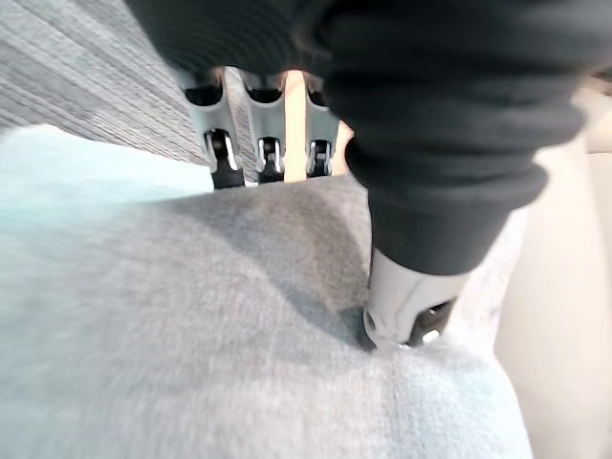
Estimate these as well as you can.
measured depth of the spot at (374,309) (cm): 9.6
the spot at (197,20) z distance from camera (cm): 6.6
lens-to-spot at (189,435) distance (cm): 8.6
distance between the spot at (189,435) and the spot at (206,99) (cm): 12.3
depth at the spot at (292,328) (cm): 10.6
